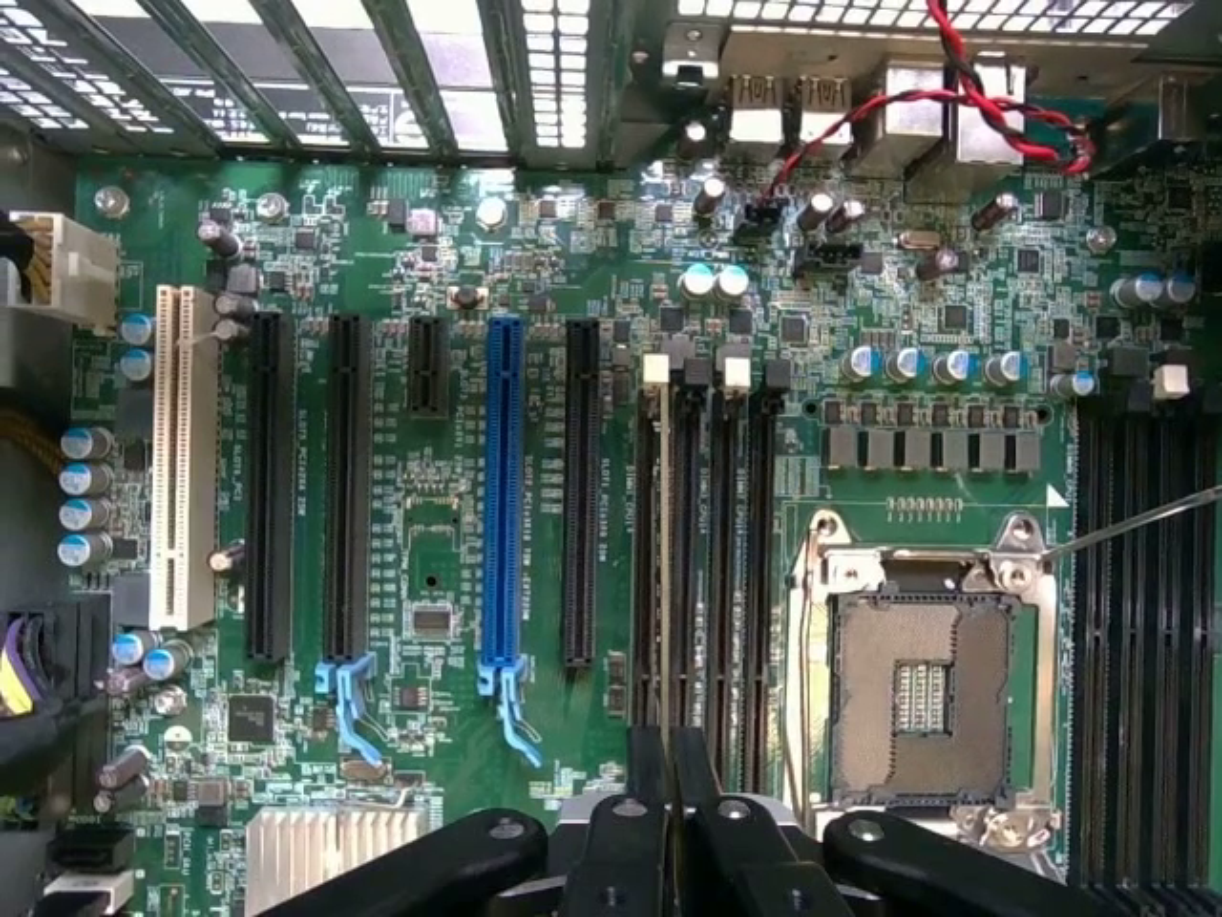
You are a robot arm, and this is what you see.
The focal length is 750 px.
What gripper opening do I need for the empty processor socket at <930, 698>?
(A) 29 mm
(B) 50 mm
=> B
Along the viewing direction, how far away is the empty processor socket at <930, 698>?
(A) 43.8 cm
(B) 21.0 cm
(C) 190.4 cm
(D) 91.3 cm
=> B
